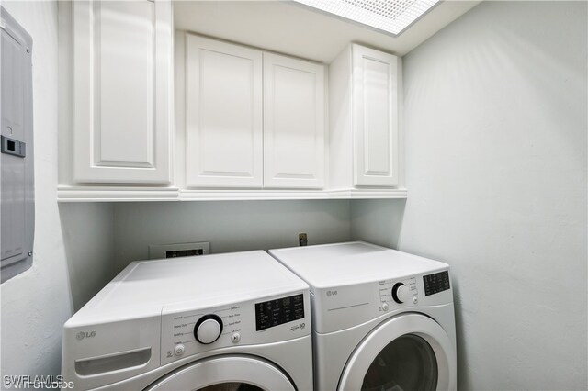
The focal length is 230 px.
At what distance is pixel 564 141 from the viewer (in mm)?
762

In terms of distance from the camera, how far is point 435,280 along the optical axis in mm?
1013

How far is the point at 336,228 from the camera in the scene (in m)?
1.79

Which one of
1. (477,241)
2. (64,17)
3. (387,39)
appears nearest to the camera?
(64,17)

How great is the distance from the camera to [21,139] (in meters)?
0.57

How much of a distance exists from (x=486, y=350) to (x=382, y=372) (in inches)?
17.9

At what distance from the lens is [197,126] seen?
3.78 feet

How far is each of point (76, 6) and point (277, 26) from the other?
77 centimetres

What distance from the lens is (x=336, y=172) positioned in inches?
54.0

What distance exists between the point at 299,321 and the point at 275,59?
1.33 metres

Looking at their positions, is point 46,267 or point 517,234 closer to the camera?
point 46,267

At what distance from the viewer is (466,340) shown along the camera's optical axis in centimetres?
106

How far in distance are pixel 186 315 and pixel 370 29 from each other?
56.1 inches

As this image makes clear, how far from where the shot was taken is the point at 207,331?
643mm

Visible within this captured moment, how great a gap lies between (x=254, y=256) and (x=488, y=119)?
128 cm

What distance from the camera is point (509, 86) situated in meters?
0.90

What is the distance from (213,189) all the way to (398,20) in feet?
3.99

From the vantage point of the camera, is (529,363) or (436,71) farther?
(436,71)

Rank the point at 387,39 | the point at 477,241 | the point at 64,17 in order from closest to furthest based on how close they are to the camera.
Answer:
the point at 64,17, the point at 477,241, the point at 387,39

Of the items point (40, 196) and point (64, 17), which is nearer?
point (40, 196)

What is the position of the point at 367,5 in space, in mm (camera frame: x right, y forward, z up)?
(321, 1000, 835)

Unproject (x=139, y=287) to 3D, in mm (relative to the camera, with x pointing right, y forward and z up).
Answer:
(-565, 830, -337)

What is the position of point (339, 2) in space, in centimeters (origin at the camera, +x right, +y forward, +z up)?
(20, 98, 83)
